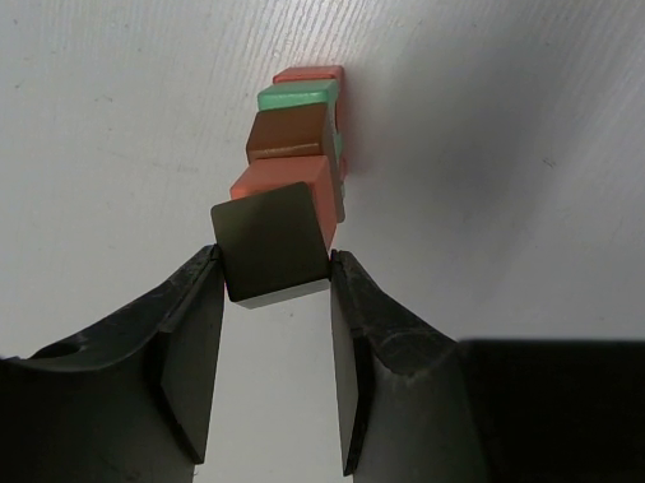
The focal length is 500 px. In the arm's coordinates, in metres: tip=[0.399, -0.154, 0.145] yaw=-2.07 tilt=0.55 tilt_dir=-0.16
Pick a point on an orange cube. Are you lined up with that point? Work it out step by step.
Orange cube: pixel (273, 173)
Going straight down, the gripper lands at: (278, 261)
Gap right in the image ≈ -0.010 m
Gap up in the image ≈ 0.016 m
Image right, in the arm's axes = (cos(yaw), sin(yaw)) = (cos(-2.07), sin(-2.07)) = (-0.479, -0.878)
Image up, in the arm's axes = (-sin(yaw), cos(yaw)) = (0.878, -0.479)
Move = gap right · image right + gap up · image up = -0.010 · (-0.479, -0.878) + 0.016 · (0.878, -0.479) = (0.019, 0.001) m
New position = tip + move = (0.399, -0.154) + (0.019, 0.001) = (0.418, -0.153) m
Distance to move = √(0.019² + 0.001²) = 0.019 m
Lined up (within 0.02 m)? 0.019 < 0.02, so yes
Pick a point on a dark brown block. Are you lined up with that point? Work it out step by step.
Dark brown block: pixel (268, 232)
Going straight down, the gripper lands at: (278, 261)
Gap right in the image ≈ -0.002 m
Gap up in the image ≈ 0.012 m
Image right, in the arm's axes = (cos(yaw), sin(yaw)) = (cos(-2.07), sin(-2.07)) = (-0.479, -0.878)
Image up, in the arm's axes = (-sin(yaw), cos(yaw)) = (0.878, -0.479)
Move = gap right · image right + gap up · image up = -0.002 · (-0.479, -0.878) + 0.012 · (0.878, -0.479) = (0.011, -0.004) m
New position = tip + move = (0.399, -0.154) + (0.011, -0.004) = (0.410, -0.158) m
Distance to move = √(0.011² + (-0.004)²) = 0.012 m
Lined up (within 0.02 m)? 0.012 < 0.02, so yes
